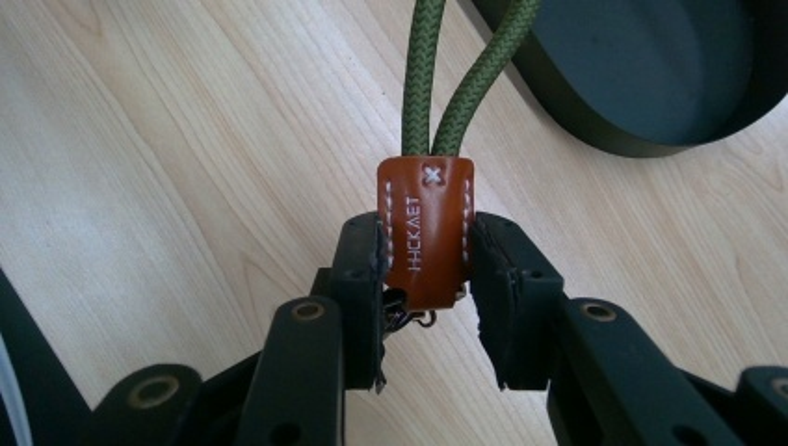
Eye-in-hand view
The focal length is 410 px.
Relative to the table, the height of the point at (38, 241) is 0.0 cm.
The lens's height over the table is 21.5 cm.
